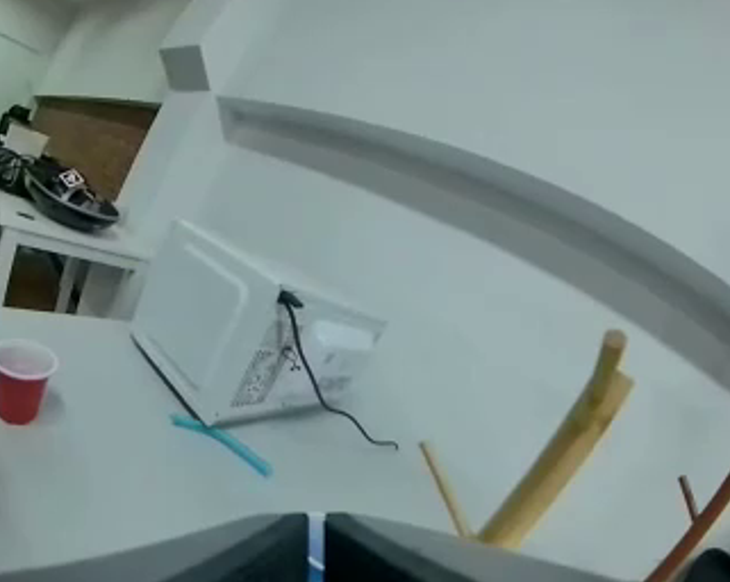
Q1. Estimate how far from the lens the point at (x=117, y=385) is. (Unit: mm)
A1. 427 mm

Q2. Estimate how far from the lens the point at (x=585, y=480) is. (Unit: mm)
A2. 716 mm

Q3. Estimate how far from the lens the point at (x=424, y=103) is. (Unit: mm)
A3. 952 mm

